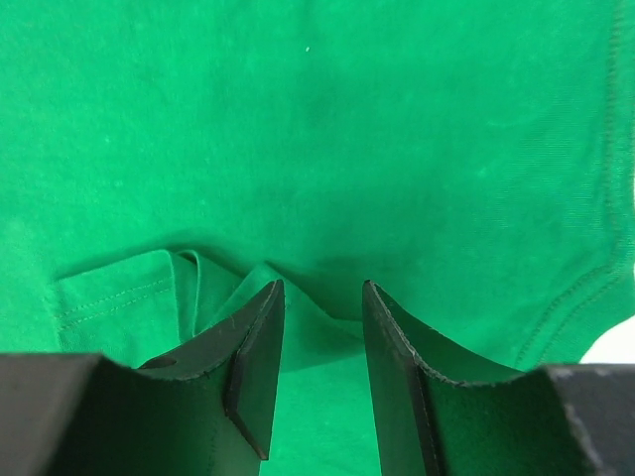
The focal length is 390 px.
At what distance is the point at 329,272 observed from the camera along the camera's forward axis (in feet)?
0.549

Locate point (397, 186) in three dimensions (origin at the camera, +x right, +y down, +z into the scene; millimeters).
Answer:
(28, -22, 153)

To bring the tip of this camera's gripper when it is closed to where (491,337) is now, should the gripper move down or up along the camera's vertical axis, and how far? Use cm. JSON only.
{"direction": "down", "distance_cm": 2.3}

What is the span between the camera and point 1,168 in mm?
169

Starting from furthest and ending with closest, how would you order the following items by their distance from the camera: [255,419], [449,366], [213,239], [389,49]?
[213,239] > [389,49] > [255,419] > [449,366]

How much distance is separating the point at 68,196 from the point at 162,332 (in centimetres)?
7.3

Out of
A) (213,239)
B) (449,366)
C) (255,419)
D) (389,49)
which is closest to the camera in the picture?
(449,366)

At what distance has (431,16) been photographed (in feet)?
0.435

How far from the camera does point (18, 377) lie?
0.108 ft

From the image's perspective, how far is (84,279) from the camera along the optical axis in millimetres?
173

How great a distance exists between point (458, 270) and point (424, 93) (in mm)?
71

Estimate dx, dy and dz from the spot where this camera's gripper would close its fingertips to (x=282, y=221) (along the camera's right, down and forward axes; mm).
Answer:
(-17, -27, 13)

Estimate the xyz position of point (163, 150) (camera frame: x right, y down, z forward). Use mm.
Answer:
(-66, -38, 159)

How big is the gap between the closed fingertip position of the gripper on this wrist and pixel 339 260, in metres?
0.021

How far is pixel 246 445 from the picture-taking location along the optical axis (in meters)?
0.085

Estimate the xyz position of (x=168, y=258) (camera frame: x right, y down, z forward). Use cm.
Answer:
(-6.7, 0.6, 16.5)

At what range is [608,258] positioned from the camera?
0.152m

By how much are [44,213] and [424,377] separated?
185 millimetres

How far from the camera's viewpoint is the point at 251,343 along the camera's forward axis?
87 mm

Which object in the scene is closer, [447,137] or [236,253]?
[447,137]

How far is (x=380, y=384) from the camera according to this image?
0.331 feet

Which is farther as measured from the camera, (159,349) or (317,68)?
(159,349)

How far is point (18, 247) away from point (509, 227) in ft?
0.718

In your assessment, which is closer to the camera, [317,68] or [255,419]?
[255,419]

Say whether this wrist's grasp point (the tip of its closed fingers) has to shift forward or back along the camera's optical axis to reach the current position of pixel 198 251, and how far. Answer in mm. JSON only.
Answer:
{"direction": "forward", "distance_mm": 22}

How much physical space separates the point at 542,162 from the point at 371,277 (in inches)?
3.10

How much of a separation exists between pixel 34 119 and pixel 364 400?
190 millimetres
